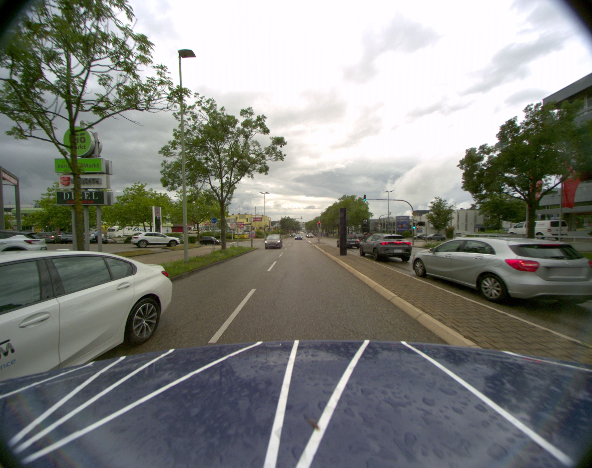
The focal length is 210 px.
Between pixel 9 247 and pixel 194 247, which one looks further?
pixel 194 247

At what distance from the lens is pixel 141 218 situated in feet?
105

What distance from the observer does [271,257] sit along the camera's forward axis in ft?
49.3

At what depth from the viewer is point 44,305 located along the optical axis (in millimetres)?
2063

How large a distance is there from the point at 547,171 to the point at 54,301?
19642mm

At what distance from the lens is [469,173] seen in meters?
14.9

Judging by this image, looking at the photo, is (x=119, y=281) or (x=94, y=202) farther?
(x=94, y=202)

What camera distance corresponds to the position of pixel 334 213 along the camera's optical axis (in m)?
68.4

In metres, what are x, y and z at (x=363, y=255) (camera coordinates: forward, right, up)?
(13.78, 4.43, -1.26)

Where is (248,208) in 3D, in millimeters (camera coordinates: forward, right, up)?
(56554, -13180, 7419)

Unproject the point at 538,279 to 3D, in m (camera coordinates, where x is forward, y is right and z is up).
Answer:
(3.92, 4.56, -0.82)

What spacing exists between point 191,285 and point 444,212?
253 feet

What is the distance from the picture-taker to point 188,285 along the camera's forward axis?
7.26 m

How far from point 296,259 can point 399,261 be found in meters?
6.24

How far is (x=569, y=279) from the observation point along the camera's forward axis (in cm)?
389

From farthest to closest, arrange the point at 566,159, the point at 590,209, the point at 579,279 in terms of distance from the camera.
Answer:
the point at 590,209
the point at 566,159
the point at 579,279

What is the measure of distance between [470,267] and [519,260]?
38.2 inches

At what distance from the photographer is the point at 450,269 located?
5725mm

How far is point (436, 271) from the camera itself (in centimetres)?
635

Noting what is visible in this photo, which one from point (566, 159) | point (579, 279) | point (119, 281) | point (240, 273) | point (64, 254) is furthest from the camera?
point (64, 254)

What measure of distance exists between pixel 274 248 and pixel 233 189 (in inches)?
321

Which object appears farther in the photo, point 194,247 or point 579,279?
point 194,247

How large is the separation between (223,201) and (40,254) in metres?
9.52
